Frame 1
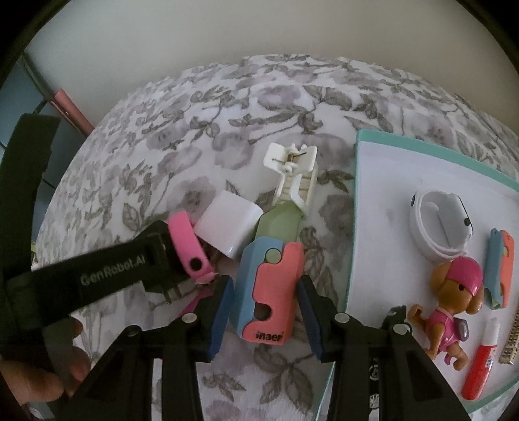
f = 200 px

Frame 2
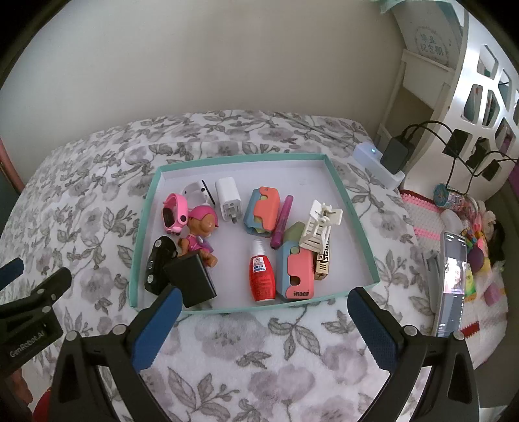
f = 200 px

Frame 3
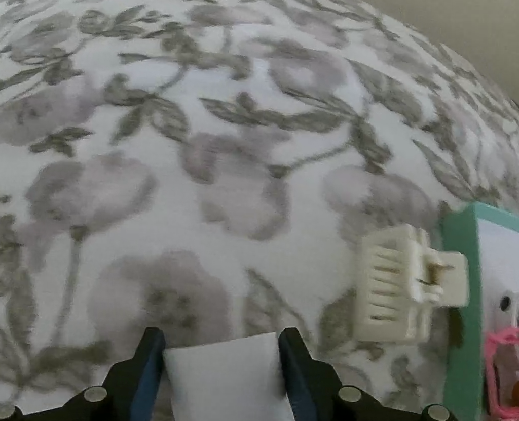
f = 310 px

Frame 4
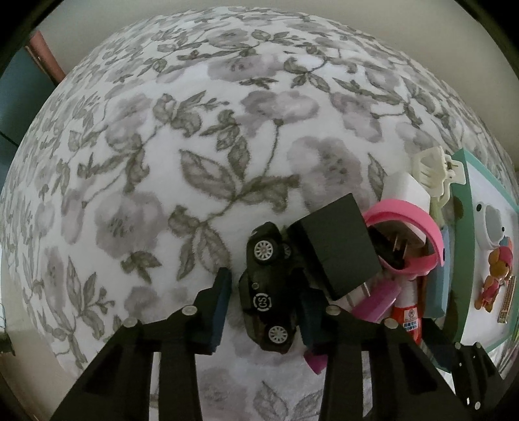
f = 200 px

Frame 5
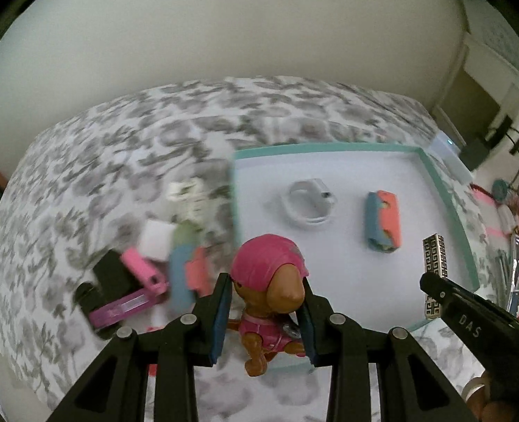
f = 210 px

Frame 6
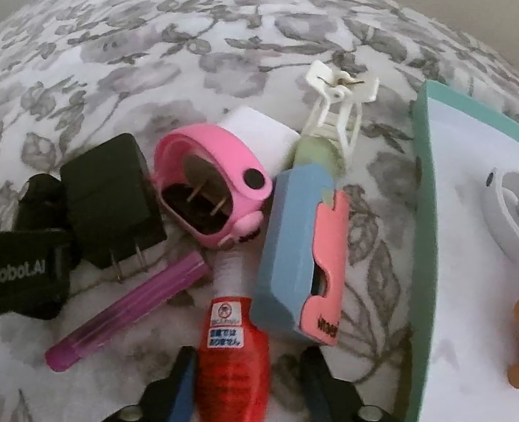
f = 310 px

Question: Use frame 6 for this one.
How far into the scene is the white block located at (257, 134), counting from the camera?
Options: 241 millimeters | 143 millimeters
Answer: 143 millimeters

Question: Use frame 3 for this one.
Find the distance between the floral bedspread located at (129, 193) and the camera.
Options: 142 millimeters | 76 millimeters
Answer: 142 millimeters

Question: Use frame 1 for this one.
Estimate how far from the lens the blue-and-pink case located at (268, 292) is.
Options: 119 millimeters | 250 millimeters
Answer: 119 millimeters

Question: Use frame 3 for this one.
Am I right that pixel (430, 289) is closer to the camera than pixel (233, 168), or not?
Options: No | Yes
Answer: Yes

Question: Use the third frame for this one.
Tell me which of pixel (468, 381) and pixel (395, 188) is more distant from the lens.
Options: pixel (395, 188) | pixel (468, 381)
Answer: pixel (395, 188)

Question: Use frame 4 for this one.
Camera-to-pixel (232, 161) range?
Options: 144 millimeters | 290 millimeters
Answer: 144 millimeters

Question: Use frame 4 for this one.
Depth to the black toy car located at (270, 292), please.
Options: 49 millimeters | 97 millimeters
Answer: 97 millimeters

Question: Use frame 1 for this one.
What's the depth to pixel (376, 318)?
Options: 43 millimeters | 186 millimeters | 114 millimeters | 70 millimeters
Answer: 114 millimeters

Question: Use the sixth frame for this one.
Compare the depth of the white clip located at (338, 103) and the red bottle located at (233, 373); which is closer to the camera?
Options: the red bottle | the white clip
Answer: the red bottle

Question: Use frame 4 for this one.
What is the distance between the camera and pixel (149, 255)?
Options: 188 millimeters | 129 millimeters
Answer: 129 millimeters

